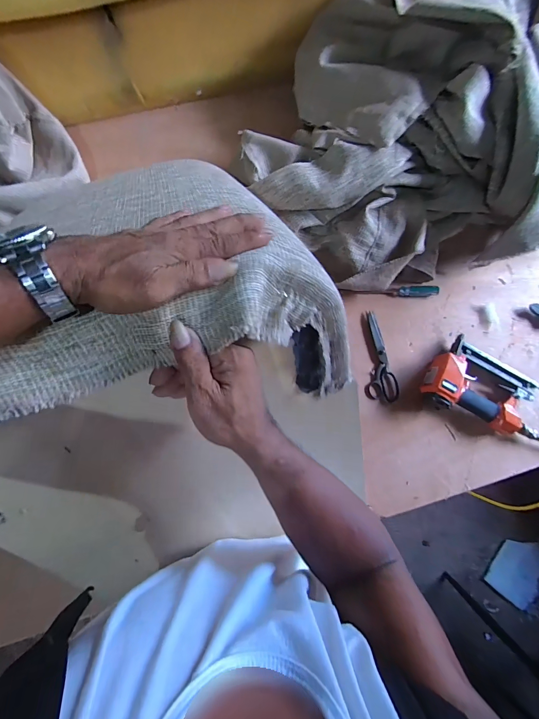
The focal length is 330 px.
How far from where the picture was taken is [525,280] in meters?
0.726

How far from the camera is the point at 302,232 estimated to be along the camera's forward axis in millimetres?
683

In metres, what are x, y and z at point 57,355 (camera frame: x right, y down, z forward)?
(-0.184, -0.003, 0.287)

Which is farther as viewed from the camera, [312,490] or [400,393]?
[400,393]

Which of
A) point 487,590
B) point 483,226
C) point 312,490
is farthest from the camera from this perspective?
point 487,590

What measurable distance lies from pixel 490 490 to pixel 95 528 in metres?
1.095

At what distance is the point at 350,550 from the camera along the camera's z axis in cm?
33.5

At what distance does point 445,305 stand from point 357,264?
22.8cm

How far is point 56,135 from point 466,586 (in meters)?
1.847

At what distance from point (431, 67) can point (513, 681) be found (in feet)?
6.126

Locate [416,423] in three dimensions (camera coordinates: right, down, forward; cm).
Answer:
(30.3, 13.1, 66.3)

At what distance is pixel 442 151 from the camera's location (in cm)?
59.7

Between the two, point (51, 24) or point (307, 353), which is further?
point (51, 24)

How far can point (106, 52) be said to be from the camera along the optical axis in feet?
2.119

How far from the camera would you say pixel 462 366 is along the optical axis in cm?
62.6

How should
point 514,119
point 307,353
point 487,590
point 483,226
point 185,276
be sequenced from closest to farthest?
point 185,276, point 307,353, point 514,119, point 483,226, point 487,590

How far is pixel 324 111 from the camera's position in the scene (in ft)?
2.105

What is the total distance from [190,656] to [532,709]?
1.678 m

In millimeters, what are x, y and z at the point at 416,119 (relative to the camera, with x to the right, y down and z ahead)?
(262, -429, 577)

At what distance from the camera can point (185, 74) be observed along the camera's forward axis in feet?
2.306

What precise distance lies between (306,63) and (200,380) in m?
0.716

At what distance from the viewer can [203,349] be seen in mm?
277

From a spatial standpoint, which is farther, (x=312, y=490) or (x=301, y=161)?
(x=301, y=161)
